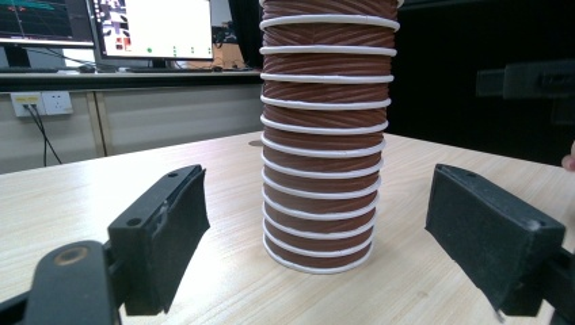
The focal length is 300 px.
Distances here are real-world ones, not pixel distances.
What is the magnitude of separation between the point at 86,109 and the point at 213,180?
1.145m

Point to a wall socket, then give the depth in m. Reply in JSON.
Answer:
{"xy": [41, 103], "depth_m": 1.080}

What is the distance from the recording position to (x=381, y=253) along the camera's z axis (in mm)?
224

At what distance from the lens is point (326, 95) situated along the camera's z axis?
0.165 meters

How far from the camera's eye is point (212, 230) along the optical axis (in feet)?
0.823

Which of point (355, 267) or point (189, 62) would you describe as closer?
point (355, 267)

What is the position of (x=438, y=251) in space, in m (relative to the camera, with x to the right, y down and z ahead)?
(0.117, 0.068, 0.226)

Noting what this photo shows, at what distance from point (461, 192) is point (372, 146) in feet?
0.320

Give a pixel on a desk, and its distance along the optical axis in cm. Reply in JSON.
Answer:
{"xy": [102, 77], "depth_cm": 114.4}

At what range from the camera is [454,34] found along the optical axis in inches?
28.49

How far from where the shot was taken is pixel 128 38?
1475 millimetres

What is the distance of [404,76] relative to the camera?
83.3 cm

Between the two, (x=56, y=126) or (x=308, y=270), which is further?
(x=56, y=126)

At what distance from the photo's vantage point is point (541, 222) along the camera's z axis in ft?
0.219

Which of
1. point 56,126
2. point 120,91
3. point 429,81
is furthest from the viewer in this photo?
point 120,91

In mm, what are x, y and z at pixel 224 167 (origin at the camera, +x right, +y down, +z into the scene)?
(-88, 6, 408)

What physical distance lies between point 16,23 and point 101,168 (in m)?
1.372

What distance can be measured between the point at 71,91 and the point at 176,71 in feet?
1.501

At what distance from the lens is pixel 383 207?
0.974 feet
